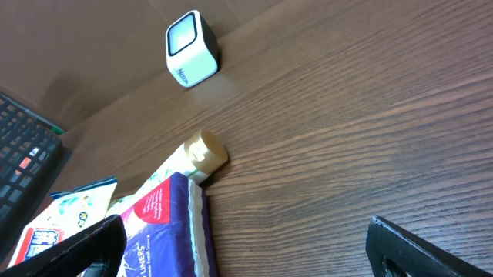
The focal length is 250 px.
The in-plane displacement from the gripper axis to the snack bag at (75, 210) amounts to 218 mm left and 147 mm down.
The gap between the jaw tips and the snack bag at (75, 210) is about 317 mm.
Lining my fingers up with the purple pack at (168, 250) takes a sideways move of 58 mm left.
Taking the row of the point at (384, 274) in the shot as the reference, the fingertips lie above it.
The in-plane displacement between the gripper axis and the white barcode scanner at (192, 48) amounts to 93 mm left and 30 mm up.
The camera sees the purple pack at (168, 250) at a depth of 190 mm.
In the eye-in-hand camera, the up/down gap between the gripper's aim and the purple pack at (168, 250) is 86 mm down.
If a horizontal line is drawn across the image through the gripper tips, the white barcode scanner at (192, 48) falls above it.
